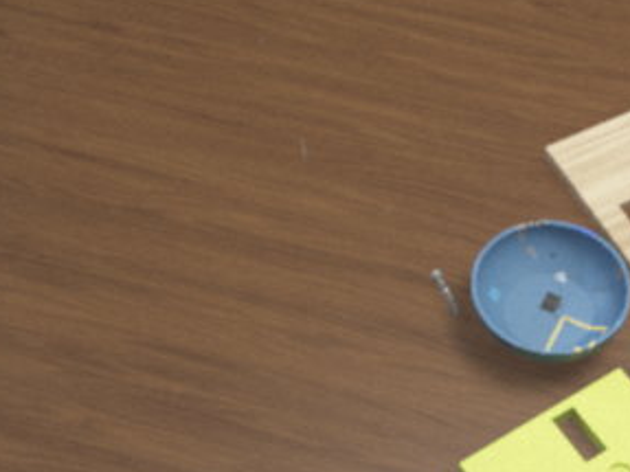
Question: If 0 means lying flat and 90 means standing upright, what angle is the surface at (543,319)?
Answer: About 0°.

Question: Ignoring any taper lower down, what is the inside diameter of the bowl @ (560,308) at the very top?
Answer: About 9 cm.

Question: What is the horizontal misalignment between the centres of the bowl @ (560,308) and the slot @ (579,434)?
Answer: About 9 cm.

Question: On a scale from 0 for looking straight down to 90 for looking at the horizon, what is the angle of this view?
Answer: About 36°.

